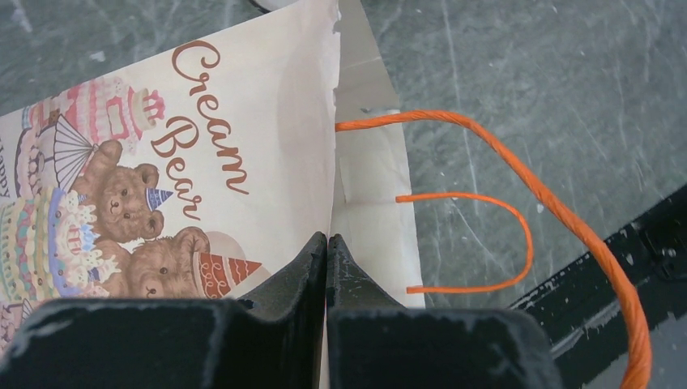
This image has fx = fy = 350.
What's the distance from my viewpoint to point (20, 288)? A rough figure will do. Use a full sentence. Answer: The photo places point (20, 288) at a depth of 30cm.
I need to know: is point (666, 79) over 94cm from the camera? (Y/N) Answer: N
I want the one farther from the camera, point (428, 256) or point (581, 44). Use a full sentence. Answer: Comparing how far point (428, 256) and point (581, 44) are from the camera, the farther is point (581, 44).
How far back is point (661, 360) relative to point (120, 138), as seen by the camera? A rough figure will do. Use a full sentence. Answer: The front-to-back separation from point (120, 138) back to point (661, 360) is 8cm.
